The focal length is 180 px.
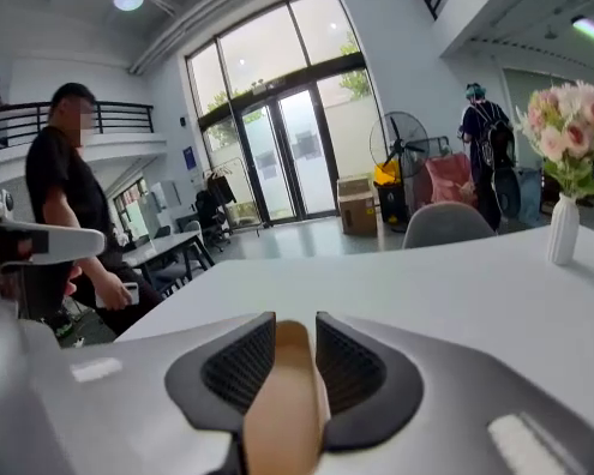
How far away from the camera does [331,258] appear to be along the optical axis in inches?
18.31

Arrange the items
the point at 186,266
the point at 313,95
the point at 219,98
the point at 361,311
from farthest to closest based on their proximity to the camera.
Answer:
1. the point at 219,98
2. the point at 313,95
3. the point at 186,266
4. the point at 361,311

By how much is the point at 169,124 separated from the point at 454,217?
5.058 m

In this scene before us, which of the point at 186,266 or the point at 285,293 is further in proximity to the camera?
the point at 186,266

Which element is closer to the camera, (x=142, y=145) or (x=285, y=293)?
(x=285, y=293)

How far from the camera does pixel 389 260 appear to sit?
386 millimetres

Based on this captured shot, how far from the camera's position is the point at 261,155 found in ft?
10.937

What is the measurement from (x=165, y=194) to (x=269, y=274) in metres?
4.491

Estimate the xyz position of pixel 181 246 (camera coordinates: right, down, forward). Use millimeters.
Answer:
(-854, 78, 1216)

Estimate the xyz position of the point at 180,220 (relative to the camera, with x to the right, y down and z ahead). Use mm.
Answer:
(-2688, -369, 3745)

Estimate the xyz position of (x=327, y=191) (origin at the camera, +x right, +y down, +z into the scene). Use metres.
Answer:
(0.565, -0.862, 3.294)

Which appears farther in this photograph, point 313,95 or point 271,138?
point 271,138

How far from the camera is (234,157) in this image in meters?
3.481

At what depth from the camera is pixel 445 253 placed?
338 millimetres

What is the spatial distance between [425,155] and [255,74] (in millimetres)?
3302

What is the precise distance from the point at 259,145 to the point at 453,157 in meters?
3.237

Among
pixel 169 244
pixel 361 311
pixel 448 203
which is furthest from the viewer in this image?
pixel 169 244

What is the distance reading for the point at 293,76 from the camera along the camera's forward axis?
2492mm

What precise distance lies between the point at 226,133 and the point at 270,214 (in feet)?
6.503

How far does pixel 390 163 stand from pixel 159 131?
16.438 feet

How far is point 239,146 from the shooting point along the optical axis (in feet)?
11.011

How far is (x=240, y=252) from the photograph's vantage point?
2.951 meters

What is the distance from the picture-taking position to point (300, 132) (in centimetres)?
296.7
